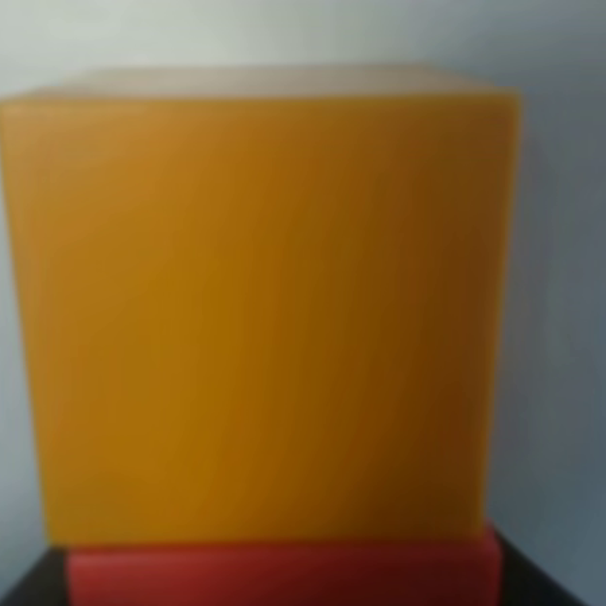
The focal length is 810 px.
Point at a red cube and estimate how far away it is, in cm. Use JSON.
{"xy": [283, 591], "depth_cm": 8.9}
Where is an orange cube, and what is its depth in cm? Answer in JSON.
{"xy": [255, 310], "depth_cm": 8.0}
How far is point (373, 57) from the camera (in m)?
0.12
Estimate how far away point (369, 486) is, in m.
0.09
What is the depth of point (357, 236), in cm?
7.7
